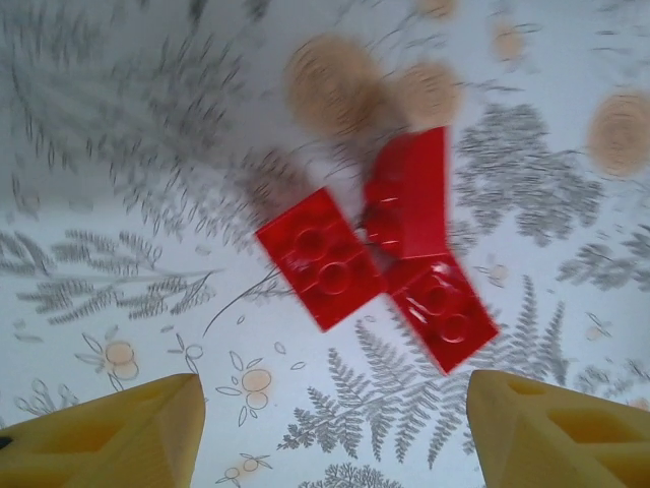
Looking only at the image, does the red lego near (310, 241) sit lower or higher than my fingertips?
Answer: higher
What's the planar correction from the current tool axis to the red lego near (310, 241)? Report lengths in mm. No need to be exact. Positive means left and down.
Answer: 9, -8
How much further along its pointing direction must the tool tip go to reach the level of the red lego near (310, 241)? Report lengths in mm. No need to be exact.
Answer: 65
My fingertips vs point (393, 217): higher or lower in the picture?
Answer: lower
